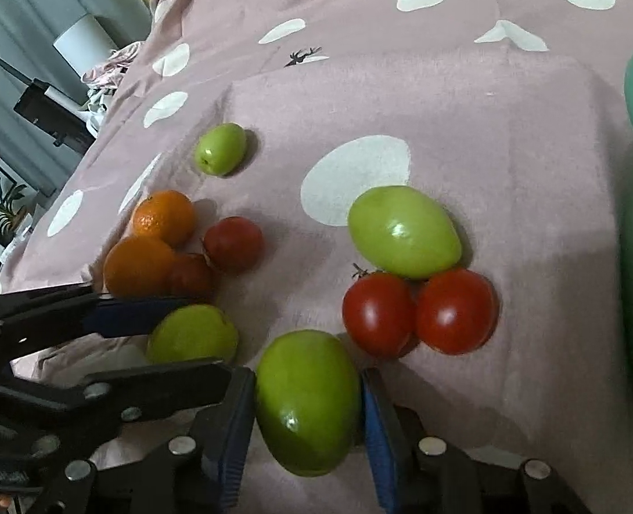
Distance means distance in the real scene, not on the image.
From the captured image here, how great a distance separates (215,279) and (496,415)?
147 millimetres

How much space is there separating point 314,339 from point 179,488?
6.4 cm

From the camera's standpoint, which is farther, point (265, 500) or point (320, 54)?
point (320, 54)

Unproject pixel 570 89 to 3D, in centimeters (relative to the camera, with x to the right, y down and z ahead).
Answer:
(13.2, -9.1, 13.6)

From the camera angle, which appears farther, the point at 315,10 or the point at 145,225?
the point at 315,10

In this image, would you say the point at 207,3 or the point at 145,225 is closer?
the point at 145,225

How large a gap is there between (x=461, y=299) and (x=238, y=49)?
0.485 m

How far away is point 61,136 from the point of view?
1.077 m

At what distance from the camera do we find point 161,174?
24.7 centimetres

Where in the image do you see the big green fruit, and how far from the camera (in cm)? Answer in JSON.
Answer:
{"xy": [308, 404], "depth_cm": 9.3}

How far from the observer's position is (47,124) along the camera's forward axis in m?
1.010

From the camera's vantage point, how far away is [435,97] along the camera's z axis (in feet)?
0.644

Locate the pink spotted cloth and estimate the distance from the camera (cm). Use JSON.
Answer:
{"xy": [513, 101], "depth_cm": 16.4}

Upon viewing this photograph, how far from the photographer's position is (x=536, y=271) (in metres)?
0.106

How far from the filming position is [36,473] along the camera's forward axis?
2.31 inches

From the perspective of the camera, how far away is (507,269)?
0.381ft

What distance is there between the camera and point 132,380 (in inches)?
3.99

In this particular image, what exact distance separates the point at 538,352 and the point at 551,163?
0.081 meters

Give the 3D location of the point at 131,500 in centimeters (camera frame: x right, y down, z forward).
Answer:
(-3.7, 4.8, 5.2)
